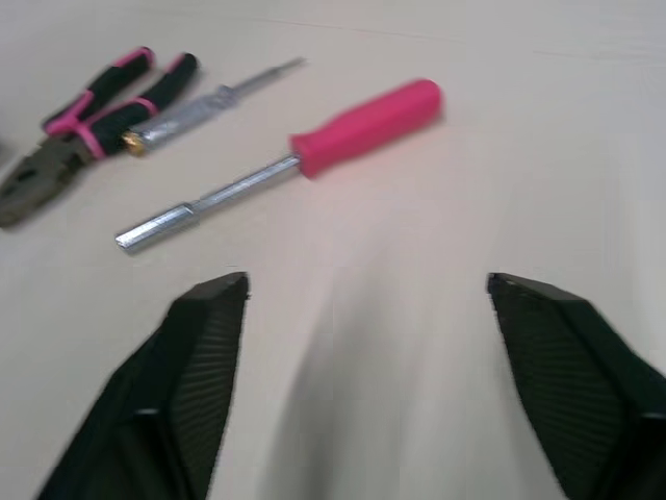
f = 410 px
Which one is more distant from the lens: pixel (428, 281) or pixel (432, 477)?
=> Pixel (428, 281).
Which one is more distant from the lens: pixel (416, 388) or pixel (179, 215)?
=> Pixel (179, 215).
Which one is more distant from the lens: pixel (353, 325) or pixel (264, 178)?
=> Pixel (264, 178).
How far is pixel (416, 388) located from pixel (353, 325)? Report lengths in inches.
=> 1.2 inches.
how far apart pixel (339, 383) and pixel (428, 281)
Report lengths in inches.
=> 2.0 inches.
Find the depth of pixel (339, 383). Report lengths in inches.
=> 5.0 inches.
